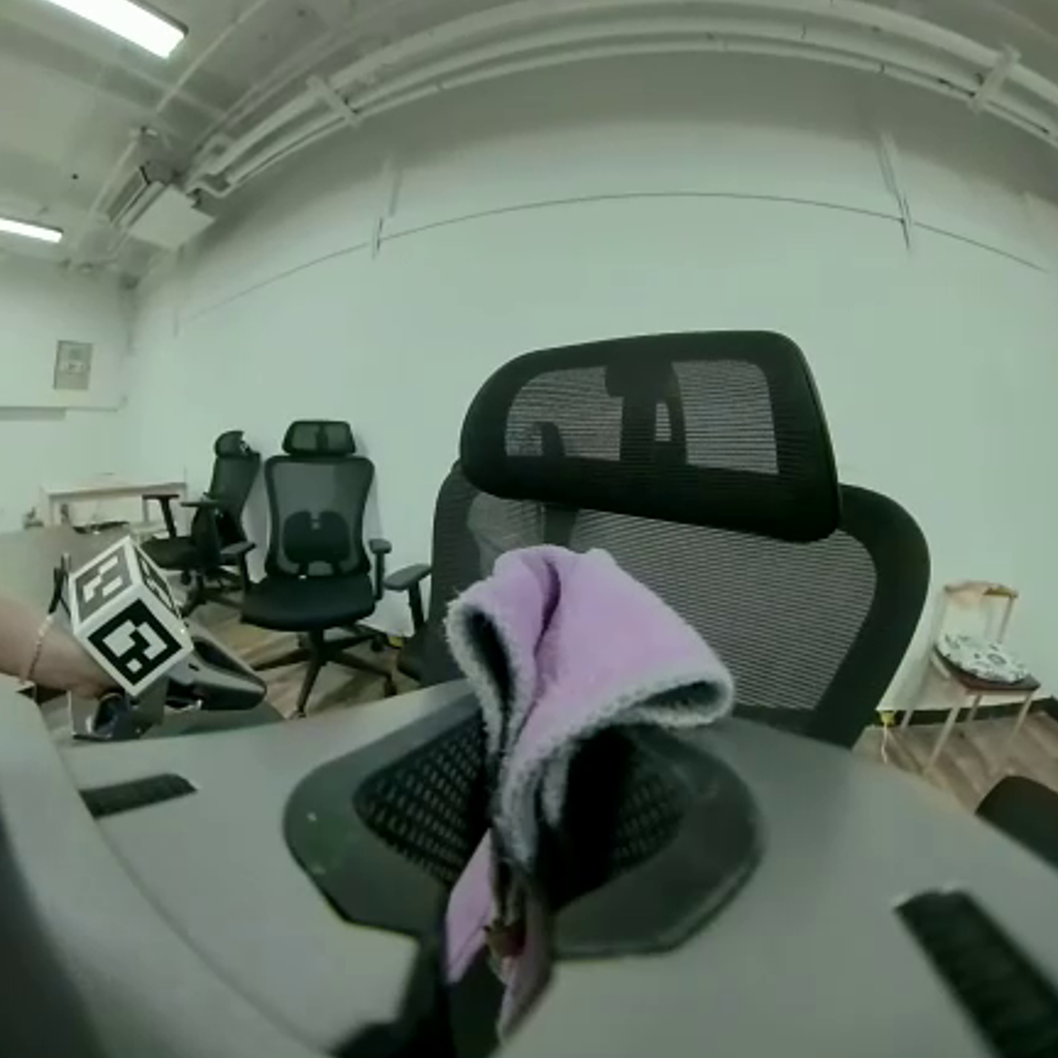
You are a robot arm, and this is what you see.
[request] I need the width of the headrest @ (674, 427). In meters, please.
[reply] Close to 0.178 meters.
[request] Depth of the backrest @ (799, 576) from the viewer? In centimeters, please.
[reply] 26.6 centimeters or so.
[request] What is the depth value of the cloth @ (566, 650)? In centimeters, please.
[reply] It's roughly 8.6 centimeters from the lens.
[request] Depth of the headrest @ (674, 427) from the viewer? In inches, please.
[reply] The headrest @ (674, 427) sits about 12.7 inches away.
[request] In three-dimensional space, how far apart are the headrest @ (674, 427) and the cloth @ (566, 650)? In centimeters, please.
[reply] Around 28.1 centimeters.
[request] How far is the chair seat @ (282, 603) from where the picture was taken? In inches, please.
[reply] Looks like 47.4 inches.
